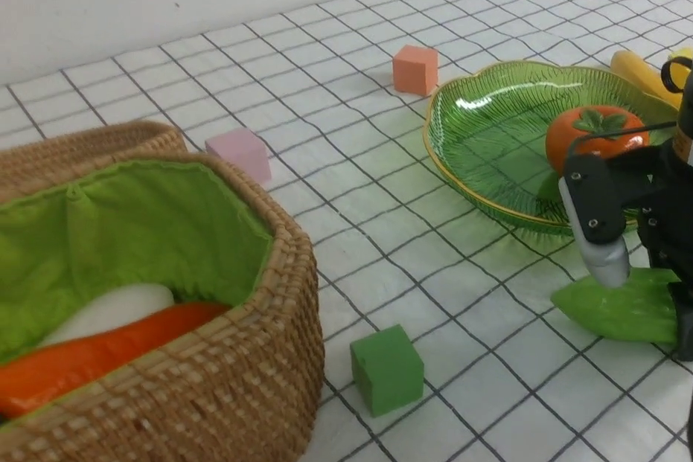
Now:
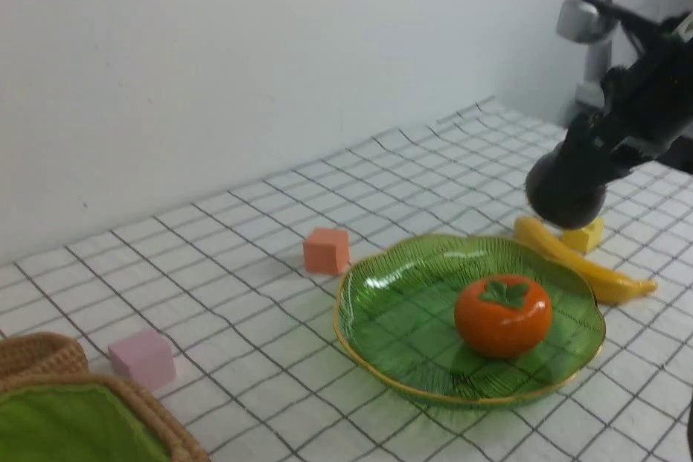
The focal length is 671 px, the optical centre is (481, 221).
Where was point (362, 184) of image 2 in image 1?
[451, 7]
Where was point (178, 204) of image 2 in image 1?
[267, 14]
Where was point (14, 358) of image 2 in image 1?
[119, 140]
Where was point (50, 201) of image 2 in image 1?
out of view
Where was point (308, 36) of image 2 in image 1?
out of view
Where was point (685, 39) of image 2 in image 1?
moved
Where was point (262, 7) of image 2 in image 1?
out of view
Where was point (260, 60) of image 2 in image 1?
out of view
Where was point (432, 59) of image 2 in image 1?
out of view
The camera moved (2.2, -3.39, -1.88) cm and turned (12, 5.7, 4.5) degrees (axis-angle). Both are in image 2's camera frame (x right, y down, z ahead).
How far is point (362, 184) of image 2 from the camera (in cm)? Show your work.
Match in image 1: (451, 7)
Lens distortion: small
Corrected for the turn = (451, 7) rotated by (-12, -5.7, -4.5) degrees = (375, 158)
Shift in y = 158 - 184 = -26 px
Pixels from centre = 158 - 221 = -63 px
Depth = (focal length * move down - pixels from centre * move ahead) / shift = (671 * (-3.39) - (-63) * (-1.88)) / (-26) = (-2274.69 - 118.44) / (-26) = -2393.13 / (-26) = 92.0 cm
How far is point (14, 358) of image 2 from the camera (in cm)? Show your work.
Match in image 1: (119, 140)
Lens distortion: small
Corrected for the turn = (119, 140) rotated by (-12, -5.7, -4.5) degrees = (27, 314)
Shift in y = 314 - 358 = -44 px
Pixels from centre = 314 - 221 = 93 px
Depth = (focal length * move down - pixels from centre * move ahead) / shift = (671 * (-3.39) - 93 * (-1.88)) / (-44) = (-2274.69 - (-174.84)) / (-44) = -2099.85 / (-44) = 47.7 cm
